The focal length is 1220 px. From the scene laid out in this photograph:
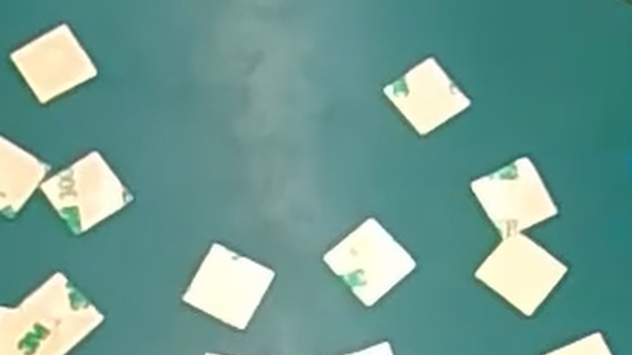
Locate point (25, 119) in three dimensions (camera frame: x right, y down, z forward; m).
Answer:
(-0.068, -0.013, 0.282)

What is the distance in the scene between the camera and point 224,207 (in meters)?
0.277

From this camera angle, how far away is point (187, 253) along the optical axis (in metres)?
0.271

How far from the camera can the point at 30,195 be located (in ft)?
0.900

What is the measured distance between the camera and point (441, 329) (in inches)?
10.58

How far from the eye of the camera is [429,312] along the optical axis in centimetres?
27.0

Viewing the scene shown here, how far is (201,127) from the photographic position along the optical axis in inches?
11.23

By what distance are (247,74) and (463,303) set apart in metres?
0.075

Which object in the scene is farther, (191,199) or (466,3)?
(466,3)

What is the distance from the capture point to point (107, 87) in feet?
0.945

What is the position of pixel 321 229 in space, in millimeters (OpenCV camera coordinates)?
(1, 12, 276)

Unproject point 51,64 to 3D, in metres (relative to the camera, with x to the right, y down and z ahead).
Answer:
(-0.062, -0.027, 0.287)

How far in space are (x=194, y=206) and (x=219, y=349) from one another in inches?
1.36

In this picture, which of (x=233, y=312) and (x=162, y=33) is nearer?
(x=233, y=312)

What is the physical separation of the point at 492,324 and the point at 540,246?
0.072ft

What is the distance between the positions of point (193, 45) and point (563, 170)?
0.093 metres

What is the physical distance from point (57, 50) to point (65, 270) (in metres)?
0.055

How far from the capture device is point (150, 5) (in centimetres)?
29.8

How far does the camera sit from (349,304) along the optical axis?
26.8 centimetres
